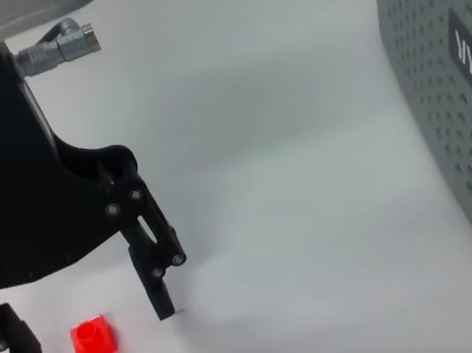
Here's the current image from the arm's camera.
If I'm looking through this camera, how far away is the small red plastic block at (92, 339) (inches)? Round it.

12 inches

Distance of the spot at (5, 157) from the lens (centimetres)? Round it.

21 centimetres

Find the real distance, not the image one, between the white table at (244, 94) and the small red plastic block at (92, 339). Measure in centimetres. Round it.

16 centimetres

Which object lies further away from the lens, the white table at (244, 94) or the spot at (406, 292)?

the white table at (244, 94)

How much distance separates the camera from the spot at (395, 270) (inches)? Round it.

12 inches

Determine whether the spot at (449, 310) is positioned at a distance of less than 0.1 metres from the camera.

no

